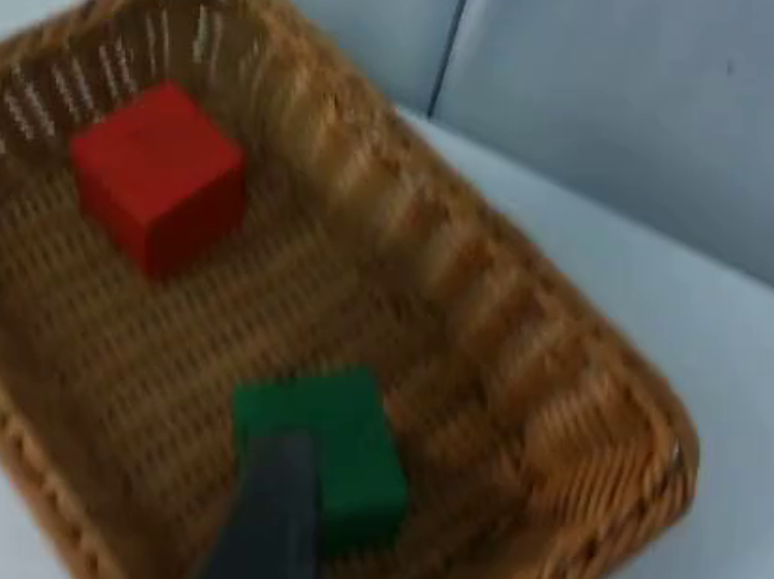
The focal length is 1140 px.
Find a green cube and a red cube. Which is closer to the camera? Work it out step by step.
Green cube: at (333, 406), depth ~ 38.0 cm
Red cube: at (159, 172), depth ~ 42.9 cm
Comparison: 38.0 < 42.9
Closer: green cube
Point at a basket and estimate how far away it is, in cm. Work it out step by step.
Pixel: (550, 449)
Edges: (17, 483), (471, 191)
Size in the image = sqrt((471 - 17)**2 + (483 - 191)**2) = 540 px
Real size ~ 19.3 cm
Depth = focal length * real size / size in the image = 1140 * 19.3 / 540 = 40.7 cm
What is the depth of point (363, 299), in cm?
46.1
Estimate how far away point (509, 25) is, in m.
0.49
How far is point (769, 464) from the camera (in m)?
0.44
